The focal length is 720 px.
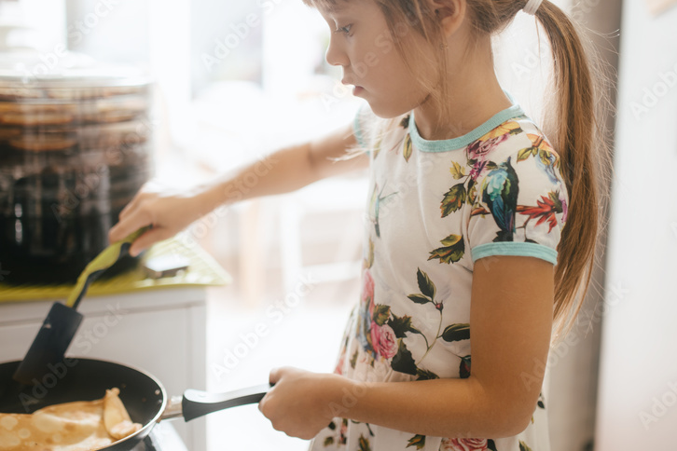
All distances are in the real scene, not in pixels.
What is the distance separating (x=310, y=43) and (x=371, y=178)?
2.69 metres

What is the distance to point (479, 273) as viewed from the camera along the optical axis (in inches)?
26.7

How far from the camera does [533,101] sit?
912 mm

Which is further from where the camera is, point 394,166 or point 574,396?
point 574,396

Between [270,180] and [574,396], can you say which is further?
[574,396]

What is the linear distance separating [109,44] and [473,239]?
9.21 ft

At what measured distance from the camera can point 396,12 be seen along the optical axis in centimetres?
68

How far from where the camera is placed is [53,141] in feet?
3.04

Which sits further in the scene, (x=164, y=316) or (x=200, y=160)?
(x=200, y=160)

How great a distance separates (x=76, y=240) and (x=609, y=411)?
101 centimetres

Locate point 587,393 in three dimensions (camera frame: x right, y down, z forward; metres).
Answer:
(0.49, 0.33, 1.46)

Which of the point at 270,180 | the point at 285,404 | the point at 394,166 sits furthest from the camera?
the point at 270,180

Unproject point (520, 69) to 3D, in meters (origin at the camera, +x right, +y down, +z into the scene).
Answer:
(0.35, -0.30, 1.38)

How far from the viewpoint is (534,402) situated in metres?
0.68

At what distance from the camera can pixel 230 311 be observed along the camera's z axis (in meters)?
2.93

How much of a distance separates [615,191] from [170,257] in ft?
2.61

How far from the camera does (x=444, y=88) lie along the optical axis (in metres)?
0.74

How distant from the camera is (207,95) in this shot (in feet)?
11.0

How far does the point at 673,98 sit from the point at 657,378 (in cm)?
47

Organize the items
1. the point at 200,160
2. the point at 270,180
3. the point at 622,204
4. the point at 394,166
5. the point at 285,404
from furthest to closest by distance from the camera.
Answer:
the point at 200,160 → the point at 622,204 → the point at 270,180 → the point at 394,166 → the point at 285,404

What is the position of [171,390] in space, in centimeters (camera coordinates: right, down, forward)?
(-24, 23, 101)

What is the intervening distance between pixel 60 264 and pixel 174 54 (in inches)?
98.6

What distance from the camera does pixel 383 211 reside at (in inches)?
32.3
